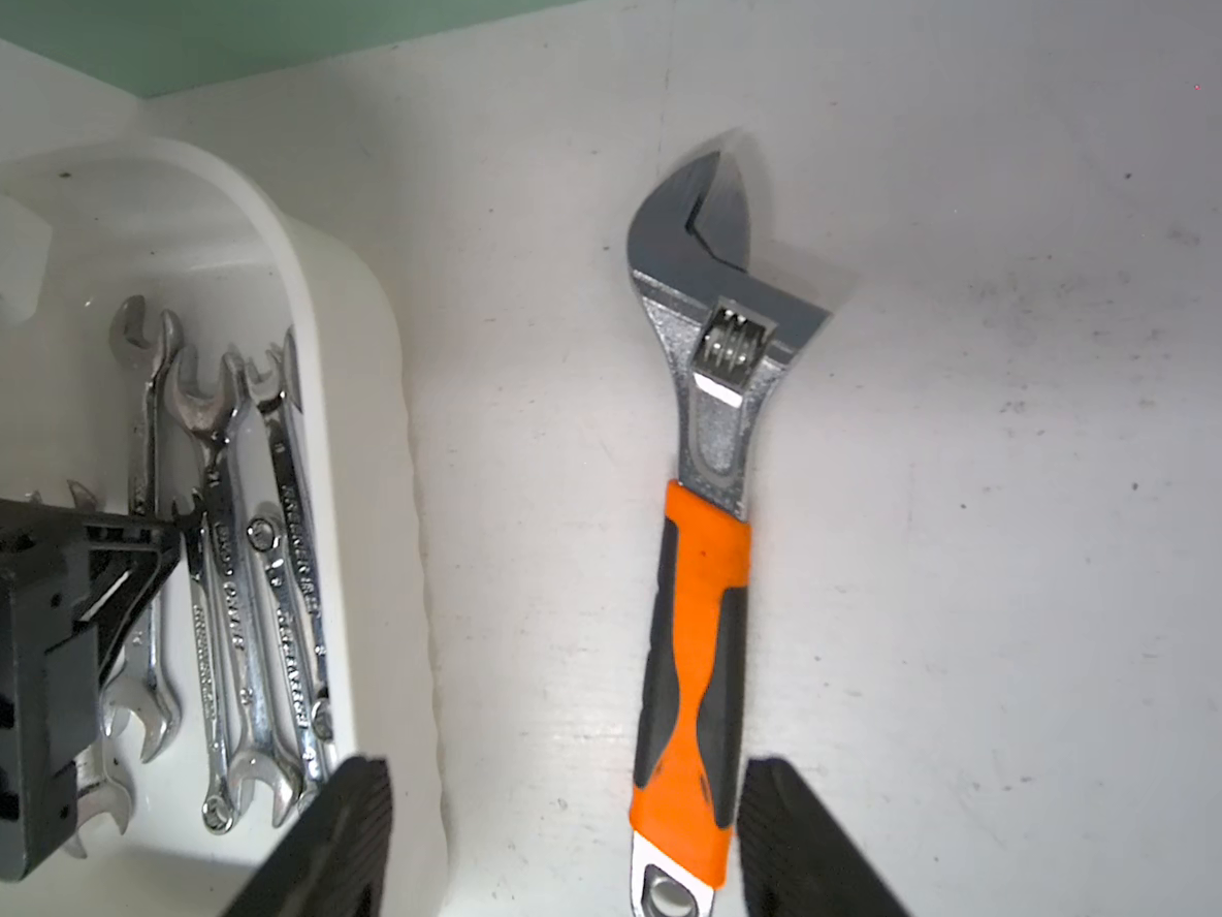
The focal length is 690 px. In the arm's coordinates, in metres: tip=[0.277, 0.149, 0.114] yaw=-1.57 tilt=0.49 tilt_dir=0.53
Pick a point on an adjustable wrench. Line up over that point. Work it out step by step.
Adjustable wrench: at (734, 333)
Going straight down, the gripper lands at: (647, 573)
Error right in the image ≈ 0.022 m
Error up in the image ≈ 0.064 m
Image right, in the arm's axes = (cos(yaw), sin(yaw)) = (cos(-1.57), sin(-1.57)) = (0.001, -1.000)
Image up, in the arm's axes = (-sin(yaw), cos(yaw)) = (1.000, 0.001)
Move = error right × image right + error up × image up = 0.022 × (0.001, -1.000) + 0.064 × (1.000, 0.001) = (0.064, -0.022) m
Target = tip + move = (0.277, 0.149) + (0.064, -0.022) = (0.341, 0.127) m
Length of the move = √(0.064² + (-0.022)²) = 0.068 m
Already lined up (within 0.02 m)? 0.068 ≥ 0.02, so no
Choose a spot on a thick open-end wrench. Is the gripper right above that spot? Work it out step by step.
Thick open-end wrench: at (272, 401)
Going straight down, the gripper lands at: (647, 573)
Error right in the image ≈ -0.121 m
Error up in the image ≈ 0.044 m
Image right, in the arm's axes = (cos(yaw), sin(yaw)) = (cos(-1.57), sin(-1.57)) = (0.001, -1.000)
Image up, in the arm's axes = (-sin(yaw), cos(yaw)) = (1.000, 0.001)
Move = error right × image right + error up × image up = -0.121 × (0.001, -1.000) + 0.044 × (1.000, 0.001) = (0.044, 0.121) m
Target = tip + move = (0.277, 0.149) + (0.044, 0.121) = (0.321, 0.270) m
Length of the move = √(0.044² + 0.121²) = 0.129 m
Lined up (within 0.02 m)? 0.129 ≥ 0.02, so no
